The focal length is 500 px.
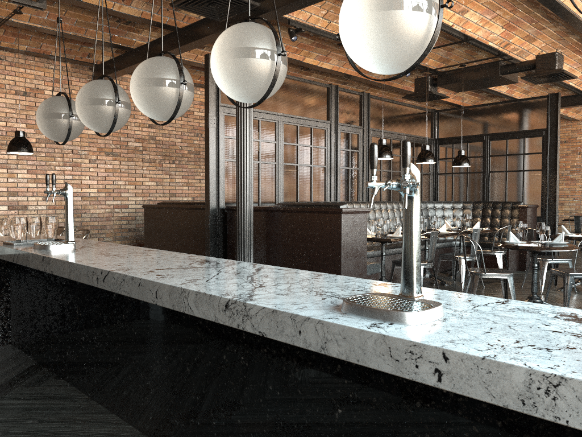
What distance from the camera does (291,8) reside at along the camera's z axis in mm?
5297

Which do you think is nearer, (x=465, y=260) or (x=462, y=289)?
(x=465, y=260)

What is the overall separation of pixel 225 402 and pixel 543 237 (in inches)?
170

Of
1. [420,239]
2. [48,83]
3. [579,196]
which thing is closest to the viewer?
[420,239]

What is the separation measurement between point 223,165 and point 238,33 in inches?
182

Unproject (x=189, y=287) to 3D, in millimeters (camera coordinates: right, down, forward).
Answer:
(-406, 274, 2019)

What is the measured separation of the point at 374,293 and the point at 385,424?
0.41 meters

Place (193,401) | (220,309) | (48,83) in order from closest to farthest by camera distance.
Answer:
(220,309) < (193,401) < (48,83)

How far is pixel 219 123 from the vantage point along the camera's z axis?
6545mm

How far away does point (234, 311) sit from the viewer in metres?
1.77

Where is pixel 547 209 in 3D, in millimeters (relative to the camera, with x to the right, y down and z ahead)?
(4511, -165, 8880)

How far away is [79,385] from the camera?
328 cm

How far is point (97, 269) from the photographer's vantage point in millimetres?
2571

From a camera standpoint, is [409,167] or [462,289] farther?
[462,289]

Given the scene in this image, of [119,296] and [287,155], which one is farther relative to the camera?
[287,155]

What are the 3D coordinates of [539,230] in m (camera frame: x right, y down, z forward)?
(2.62, 0.13, 5.32)

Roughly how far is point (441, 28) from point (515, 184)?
3.97 m

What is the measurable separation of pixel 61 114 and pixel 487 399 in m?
3.46

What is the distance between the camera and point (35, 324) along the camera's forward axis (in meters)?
3.87

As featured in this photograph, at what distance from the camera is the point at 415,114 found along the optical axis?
989cm

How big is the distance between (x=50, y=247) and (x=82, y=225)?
561 centimetres

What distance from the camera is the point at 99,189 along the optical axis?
8.90 m

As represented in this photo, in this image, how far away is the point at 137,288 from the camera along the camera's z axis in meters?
2.27
